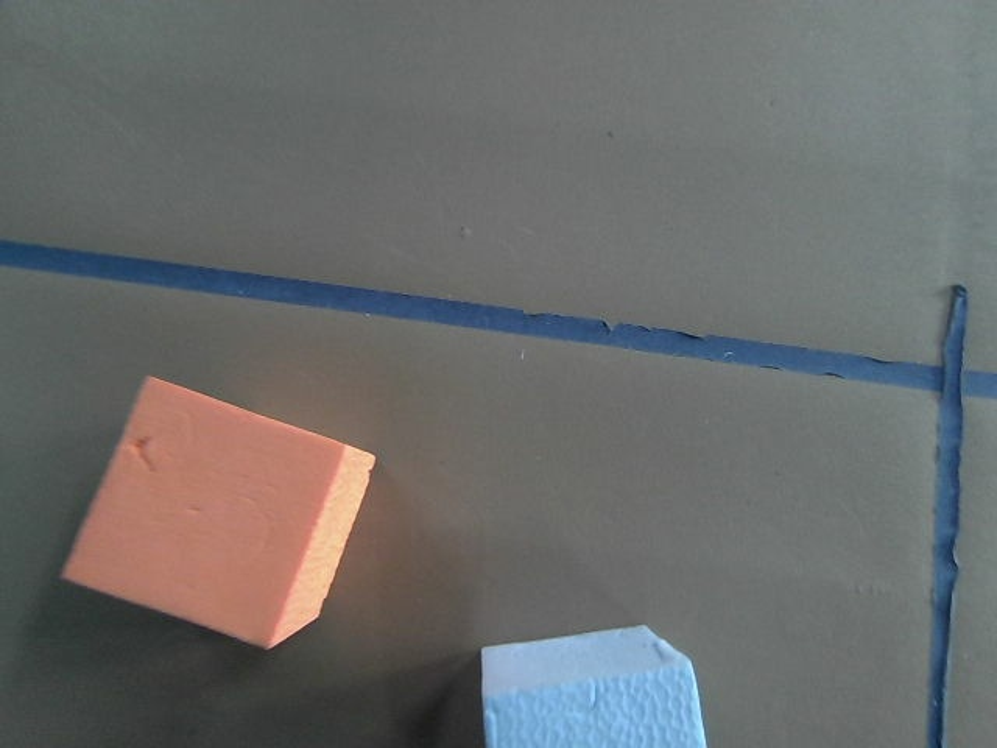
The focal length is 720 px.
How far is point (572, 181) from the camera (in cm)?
28.6
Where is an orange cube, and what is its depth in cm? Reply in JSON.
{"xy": [220, 521], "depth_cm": 20.5}
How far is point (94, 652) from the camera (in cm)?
25.4
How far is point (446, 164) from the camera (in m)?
0.285
